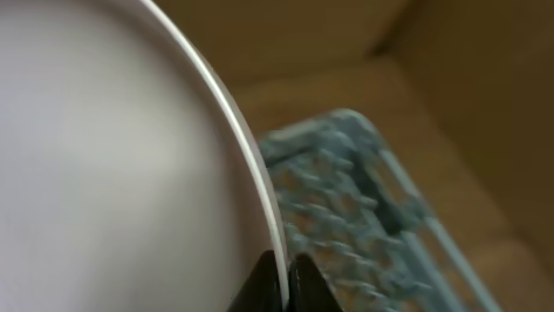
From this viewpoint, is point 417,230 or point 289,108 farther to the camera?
point 289,108

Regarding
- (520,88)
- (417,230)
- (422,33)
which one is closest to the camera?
(417,230)

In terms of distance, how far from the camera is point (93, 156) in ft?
0.386

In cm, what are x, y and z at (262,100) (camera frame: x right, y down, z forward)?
(-2.1, -8.5, 58.0)

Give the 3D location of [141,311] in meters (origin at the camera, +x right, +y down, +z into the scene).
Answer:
(-0.042, 0.047, 0.120)

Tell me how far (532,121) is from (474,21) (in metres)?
0.165

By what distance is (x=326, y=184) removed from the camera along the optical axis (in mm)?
506

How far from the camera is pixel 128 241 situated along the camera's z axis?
0.118 m

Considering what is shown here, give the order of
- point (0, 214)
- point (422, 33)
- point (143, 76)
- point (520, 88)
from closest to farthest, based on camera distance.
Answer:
1. point (143, 76)
2. point (0, 214)
3. point (520, 88)
4. point (422, 33)

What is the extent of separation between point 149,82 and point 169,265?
2.12 inches

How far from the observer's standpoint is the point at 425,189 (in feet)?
1.895

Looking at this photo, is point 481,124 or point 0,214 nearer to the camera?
point 0,214

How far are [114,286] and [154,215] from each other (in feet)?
0.094

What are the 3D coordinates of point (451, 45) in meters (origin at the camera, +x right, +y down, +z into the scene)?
(0.277, -0.176, 0.587)

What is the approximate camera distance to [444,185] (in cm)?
59.2

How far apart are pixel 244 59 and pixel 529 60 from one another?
15.24 inches

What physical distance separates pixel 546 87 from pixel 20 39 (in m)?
0.576

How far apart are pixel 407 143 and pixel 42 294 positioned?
56.8 centimetres

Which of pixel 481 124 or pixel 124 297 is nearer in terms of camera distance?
pixel 124 297

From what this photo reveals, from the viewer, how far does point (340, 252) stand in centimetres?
47.1

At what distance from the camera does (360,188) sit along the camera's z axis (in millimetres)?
510

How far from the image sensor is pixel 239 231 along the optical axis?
0.106 metres

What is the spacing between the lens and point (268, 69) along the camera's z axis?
1.839 ft
